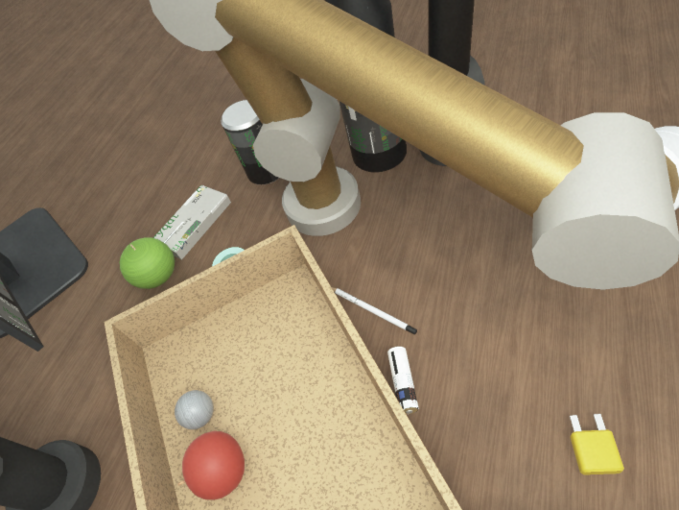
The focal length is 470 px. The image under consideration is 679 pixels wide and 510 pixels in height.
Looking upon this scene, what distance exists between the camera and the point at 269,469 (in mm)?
509

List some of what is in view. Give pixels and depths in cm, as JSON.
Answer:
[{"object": "monitor", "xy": [22, 263], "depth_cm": 75.8}, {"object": "ball", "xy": [194, 409], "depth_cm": 52.2}, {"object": "charger", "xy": [595, 449], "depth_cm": 45.0}, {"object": "pen", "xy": [375, 311], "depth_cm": 58.9}]

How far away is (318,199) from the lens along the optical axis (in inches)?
25.68

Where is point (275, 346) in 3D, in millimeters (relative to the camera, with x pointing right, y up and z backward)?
(-80, -114, -592)

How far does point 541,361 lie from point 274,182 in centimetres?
47.0

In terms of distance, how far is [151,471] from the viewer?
48.4cm

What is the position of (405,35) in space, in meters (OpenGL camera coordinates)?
(0.130, 0.436, -0.938)

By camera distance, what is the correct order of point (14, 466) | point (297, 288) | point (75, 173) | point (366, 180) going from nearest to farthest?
point (14, 466), point (297, 288), point (366, 180), point (75, 173)

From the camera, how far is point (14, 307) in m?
0.551

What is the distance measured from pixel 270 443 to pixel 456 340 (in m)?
0.240

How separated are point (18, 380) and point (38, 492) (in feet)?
0.721

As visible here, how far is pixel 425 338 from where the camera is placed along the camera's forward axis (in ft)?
1.849

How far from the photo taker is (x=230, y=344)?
0.606 meters

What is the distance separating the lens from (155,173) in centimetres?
84.1

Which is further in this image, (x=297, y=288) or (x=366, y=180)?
(x=366, y=180)

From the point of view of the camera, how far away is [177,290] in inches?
22.90

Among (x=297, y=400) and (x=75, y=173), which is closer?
(x=297, y=400)

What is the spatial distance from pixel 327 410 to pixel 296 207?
0.284 meters
